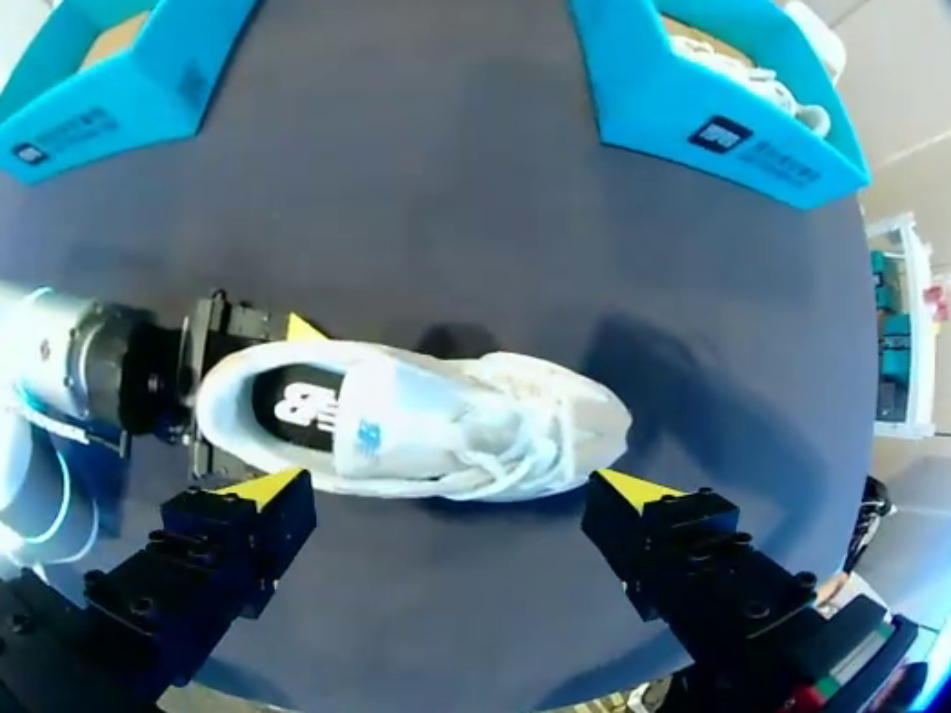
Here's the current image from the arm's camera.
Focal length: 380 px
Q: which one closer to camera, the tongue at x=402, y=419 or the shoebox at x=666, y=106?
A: the tongue
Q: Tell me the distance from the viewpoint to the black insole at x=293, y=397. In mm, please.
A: 241 millimetres
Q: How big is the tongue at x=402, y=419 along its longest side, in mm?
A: 98 millimetres
